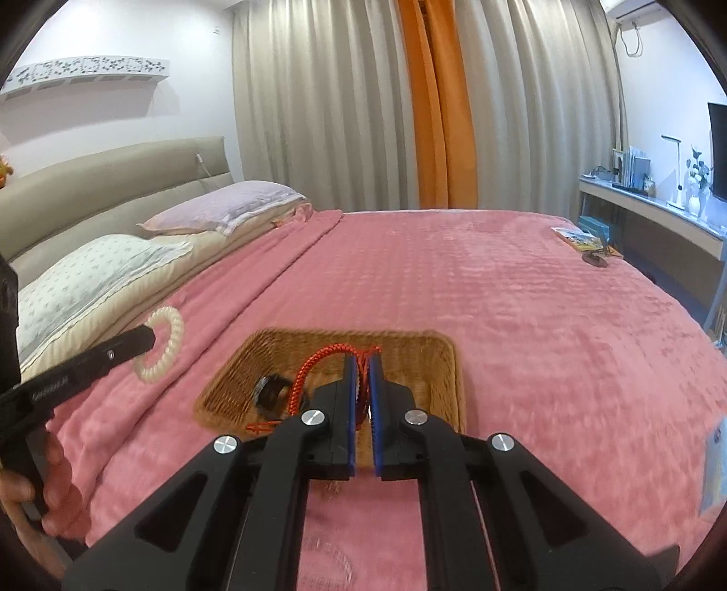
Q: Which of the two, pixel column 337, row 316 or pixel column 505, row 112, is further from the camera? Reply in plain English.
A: That would be pixel column 505, row 112.
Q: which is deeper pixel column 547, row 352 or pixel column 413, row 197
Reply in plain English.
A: I'd go with pixel column 413, row 197.
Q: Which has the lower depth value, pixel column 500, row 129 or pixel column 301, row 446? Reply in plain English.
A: The nearer one is pixel column 301, row 446.
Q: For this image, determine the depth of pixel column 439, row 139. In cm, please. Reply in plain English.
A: Its depth is about 164 cm.
